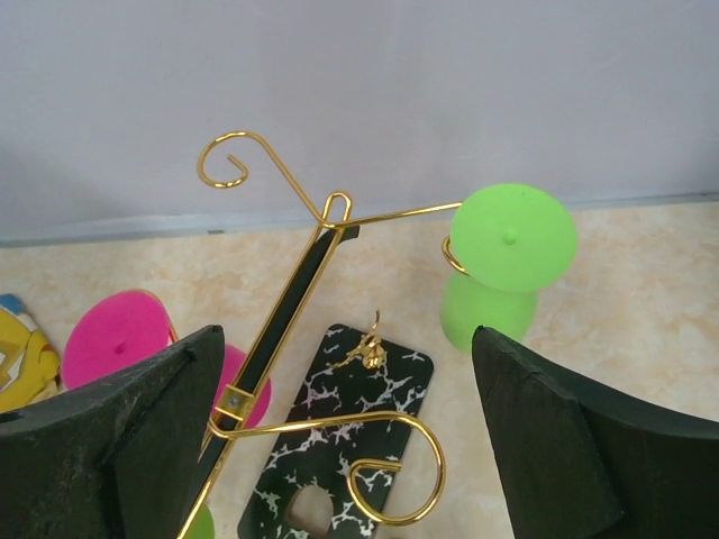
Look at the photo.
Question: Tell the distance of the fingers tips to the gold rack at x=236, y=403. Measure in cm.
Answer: 14.3

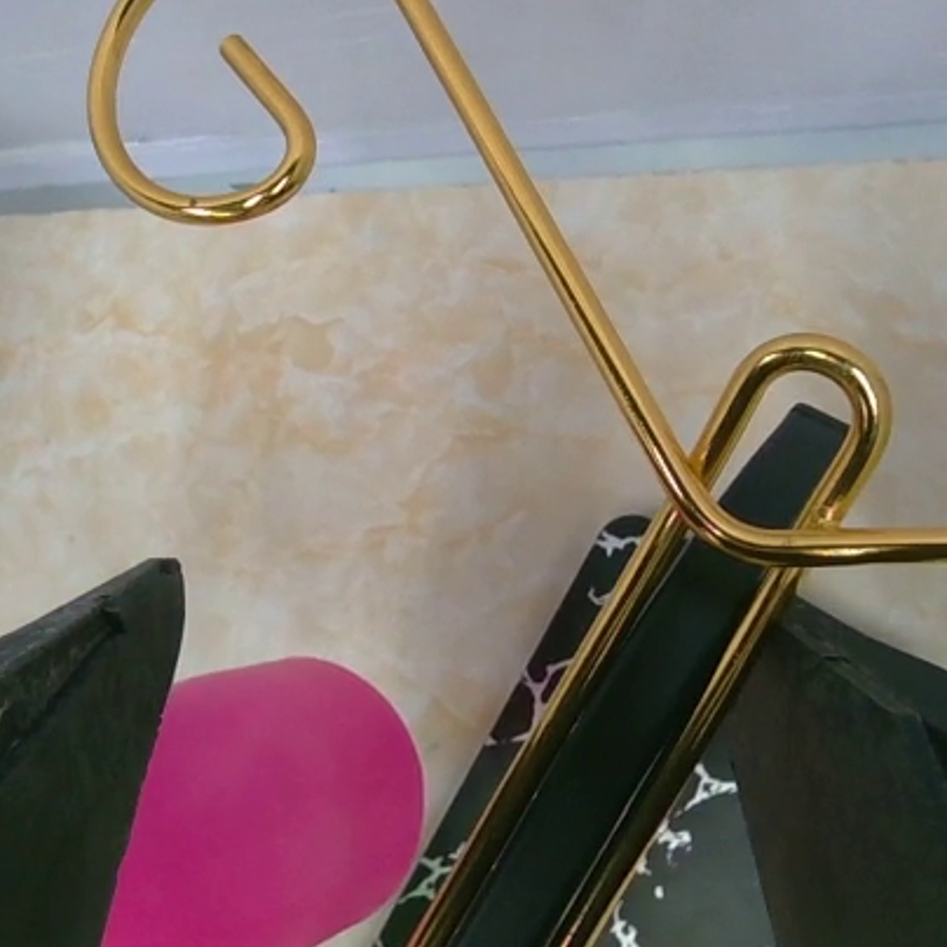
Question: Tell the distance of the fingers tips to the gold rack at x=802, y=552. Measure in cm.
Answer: 5.7

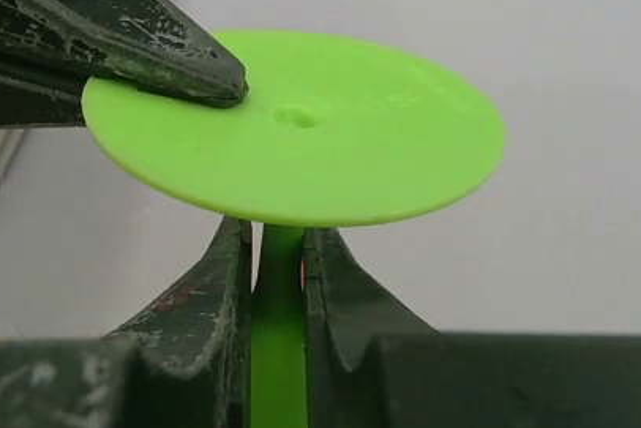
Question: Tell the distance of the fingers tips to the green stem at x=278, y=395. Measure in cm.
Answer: 5.3

